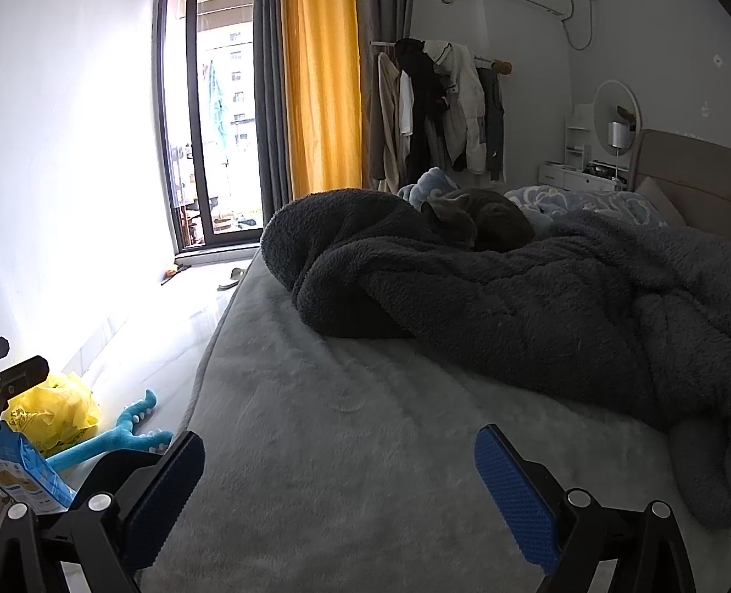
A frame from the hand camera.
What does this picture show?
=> It shows a bedroom with a bed, a rumpled blanket on top, hanging clothes at the back and a bright glass door on the left.
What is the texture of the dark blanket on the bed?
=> It looks soft and fuzzy, like fleece.
Compared to the heaped dark blanket at <532, 303>, how much farther from the lens is the point at <120, 440>? Round it. Tell me briefly.
=> About 13 in.
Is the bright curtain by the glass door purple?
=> No, it's yellow-orange.
